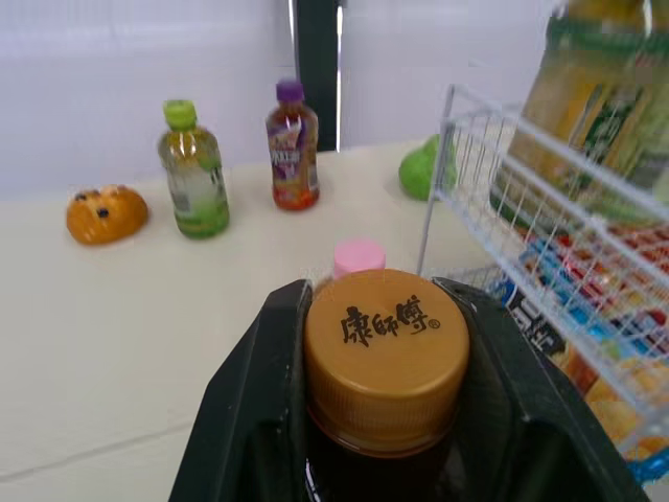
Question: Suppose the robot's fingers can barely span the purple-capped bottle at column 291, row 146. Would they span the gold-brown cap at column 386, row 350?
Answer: yes

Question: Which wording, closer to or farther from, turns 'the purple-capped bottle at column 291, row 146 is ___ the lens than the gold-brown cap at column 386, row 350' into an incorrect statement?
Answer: closer to

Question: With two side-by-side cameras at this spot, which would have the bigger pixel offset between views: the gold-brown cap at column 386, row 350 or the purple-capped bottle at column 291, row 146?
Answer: the gold-brown cap

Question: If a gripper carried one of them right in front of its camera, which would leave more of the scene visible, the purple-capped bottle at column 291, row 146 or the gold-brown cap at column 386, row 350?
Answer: the gold-brown cap

